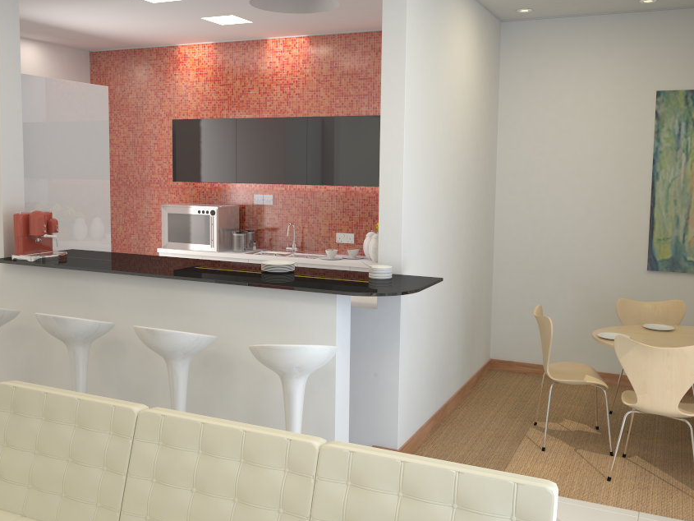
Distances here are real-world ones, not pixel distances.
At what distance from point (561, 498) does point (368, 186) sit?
3777 millimetres

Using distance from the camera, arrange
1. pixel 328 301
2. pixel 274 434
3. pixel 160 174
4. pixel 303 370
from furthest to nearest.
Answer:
1. pixel 160 174
2. pixel 328 301
3. pixel 303 370
4. pixel 274 434

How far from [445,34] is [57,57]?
5008mm

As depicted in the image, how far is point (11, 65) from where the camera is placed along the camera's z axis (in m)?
4.96

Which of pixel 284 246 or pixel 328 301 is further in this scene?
pixel 284 246

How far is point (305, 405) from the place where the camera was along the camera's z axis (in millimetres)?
4147

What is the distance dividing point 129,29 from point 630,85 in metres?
4.70

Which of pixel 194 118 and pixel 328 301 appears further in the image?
pixel 194 118

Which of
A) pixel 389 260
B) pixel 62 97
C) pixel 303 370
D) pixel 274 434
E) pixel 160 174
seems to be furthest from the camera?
pixel 160 174

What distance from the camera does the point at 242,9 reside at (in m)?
6.13

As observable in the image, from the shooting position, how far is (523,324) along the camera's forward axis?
671 centimetres

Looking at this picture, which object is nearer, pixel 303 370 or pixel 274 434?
pixel 274 434

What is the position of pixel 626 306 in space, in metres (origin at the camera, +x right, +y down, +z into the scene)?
(2.13, 0.35, 5.58)

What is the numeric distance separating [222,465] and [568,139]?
15.7ft

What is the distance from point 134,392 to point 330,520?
2.57 meters

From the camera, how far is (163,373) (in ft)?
14.9

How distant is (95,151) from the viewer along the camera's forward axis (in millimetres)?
5974

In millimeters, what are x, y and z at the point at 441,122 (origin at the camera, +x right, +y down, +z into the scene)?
(658, -959, 5044)

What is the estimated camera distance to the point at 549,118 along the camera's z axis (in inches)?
252

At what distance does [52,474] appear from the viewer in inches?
115

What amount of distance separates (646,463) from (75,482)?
3.55 meters

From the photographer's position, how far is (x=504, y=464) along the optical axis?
4.69 metres

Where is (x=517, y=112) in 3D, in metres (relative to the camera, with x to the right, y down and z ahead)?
(1.54, -1.33, 6.52)
